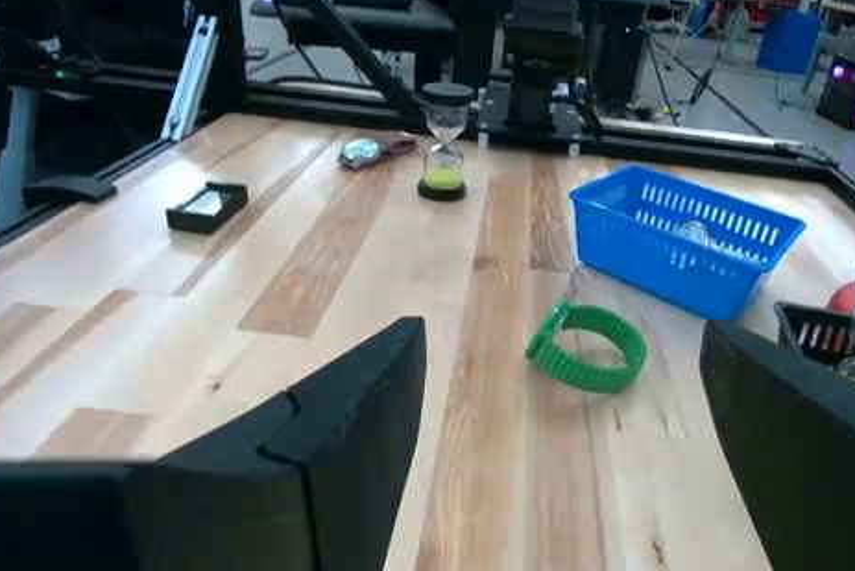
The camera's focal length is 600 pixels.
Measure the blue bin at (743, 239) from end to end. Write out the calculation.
Physical size ≈ 14.4 cm
Opposite edges: (572, 206), (766, 273)
Apparent size = √((766 - 572)² + (273 - 206)²) = 205 px
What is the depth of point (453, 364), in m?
0.354
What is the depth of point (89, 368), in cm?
31.5
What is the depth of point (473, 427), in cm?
31.1
